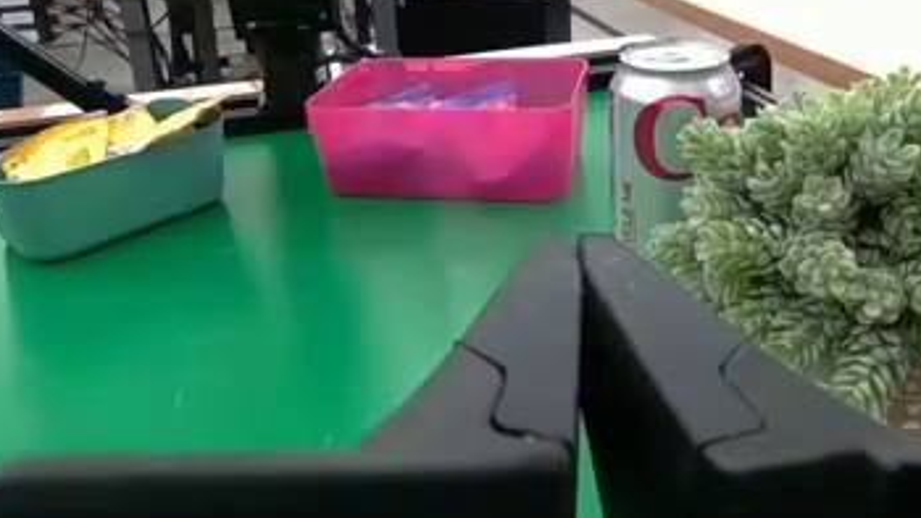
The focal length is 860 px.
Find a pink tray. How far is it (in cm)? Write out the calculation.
Location: (401, 153)
Edges: (311, 130), (580, 130)
Span in pixels = 580 - 311 = 269 px
True span: about 18.4 cm
Depth = focal length * true span / span in pixels = 860 * 18.4 / 269 = 58.8 cm
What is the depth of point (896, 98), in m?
0.304
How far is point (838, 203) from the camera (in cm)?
29.2
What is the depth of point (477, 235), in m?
0.544
